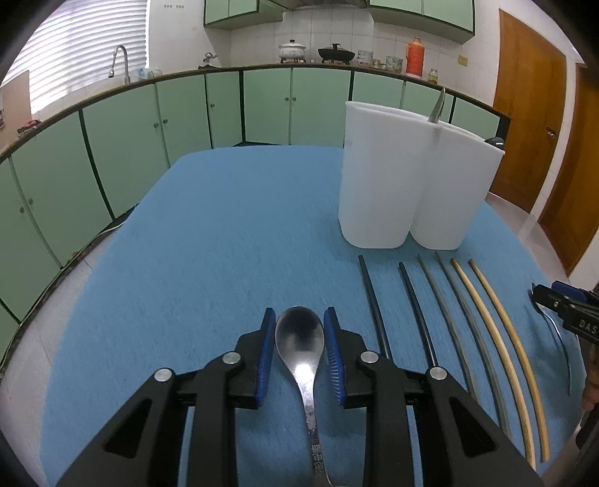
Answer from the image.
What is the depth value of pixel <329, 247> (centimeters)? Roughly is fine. 20cm
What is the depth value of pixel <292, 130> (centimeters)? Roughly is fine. 167cm
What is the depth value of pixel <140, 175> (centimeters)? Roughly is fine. 105cm
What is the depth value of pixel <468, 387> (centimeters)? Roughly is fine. 11cm
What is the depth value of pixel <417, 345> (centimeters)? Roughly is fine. 14cm
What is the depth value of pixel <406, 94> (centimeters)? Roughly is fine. 114cm
